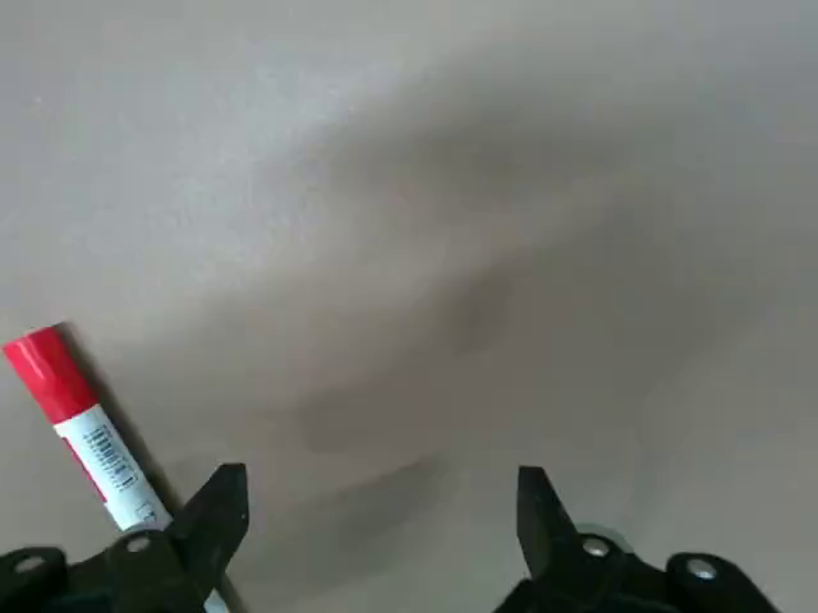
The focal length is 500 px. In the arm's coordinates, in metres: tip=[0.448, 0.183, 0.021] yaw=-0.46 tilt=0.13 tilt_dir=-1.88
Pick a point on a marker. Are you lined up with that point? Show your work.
Marker: pixel (41, 358)
Where the gripper would land: (388, 439)
Error right in the image: about -0.113 m
Error up in the image: about 0.036 m
Image right, in the arm's axes = (cos(yaw), sin(yaw)) = (cos(-0.46), sin(-0.46)) = (0.896, -0.444)
Image up, in the arm's axes = (-sin(yaw), cos(yaw)) = (0.444, 0.896)
Move = error right * image right + error up * image up = -0.113 * (0.896, -0.444) + 0.036 * (0.444, 0.896) = (-0.085, 0.082) m
New position = tip + move = (0.448, 0.183) + (-0.085, 0.082) = (0.363, 0.265) m
Length of the move = sqrt((-0.085)^2 + 0.082^2) = 0.118 m
Lined up (within 0.02 m)? 0.118 >= 0.02, so no
